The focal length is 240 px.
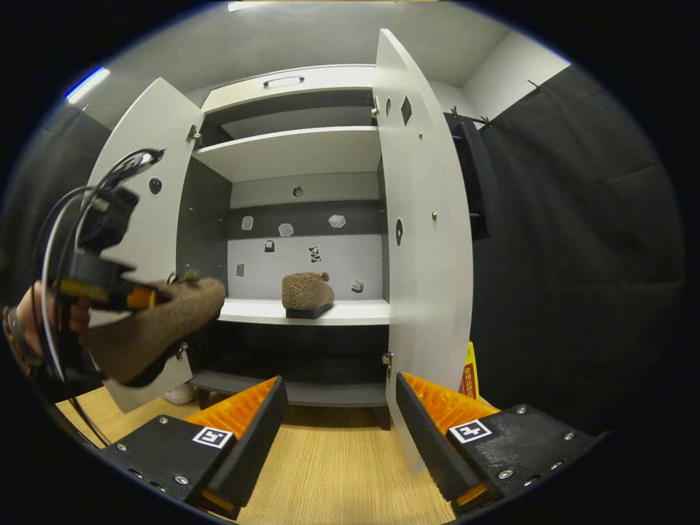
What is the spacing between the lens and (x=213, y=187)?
586 mm

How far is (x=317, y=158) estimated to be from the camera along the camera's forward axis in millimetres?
602

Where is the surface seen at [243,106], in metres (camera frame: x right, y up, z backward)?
(-0.290, 0.507, -0.462)

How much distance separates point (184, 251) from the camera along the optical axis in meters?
0.47

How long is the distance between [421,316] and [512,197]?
94.8 cm

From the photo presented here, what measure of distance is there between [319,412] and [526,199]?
3.775ft

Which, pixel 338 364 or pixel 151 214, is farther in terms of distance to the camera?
pixel 338 364

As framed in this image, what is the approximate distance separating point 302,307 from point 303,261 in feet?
1.14

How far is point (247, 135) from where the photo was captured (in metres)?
0.64

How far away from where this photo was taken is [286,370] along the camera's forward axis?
1.731ft

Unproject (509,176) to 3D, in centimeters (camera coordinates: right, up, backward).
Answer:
(73.2, 44.4, -80.5)

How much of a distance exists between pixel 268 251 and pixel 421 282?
1.922 ft

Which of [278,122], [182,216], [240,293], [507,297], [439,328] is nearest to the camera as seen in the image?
[439,328]

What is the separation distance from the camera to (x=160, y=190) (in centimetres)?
35.0

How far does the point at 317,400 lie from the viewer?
0.40 m

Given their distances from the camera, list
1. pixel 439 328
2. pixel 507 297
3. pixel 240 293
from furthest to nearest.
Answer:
pixel 507 297 → pixel 240 293 → pixel 439 328

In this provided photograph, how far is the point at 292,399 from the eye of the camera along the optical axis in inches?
15.50

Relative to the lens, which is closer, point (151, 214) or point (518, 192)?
point (151, 214)

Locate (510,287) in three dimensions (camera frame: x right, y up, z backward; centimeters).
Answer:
(69.2, -11.6, -82.2)

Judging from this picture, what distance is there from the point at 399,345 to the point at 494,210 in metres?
0.87

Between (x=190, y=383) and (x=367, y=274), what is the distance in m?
0.61

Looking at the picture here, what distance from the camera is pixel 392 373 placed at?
36.0cm
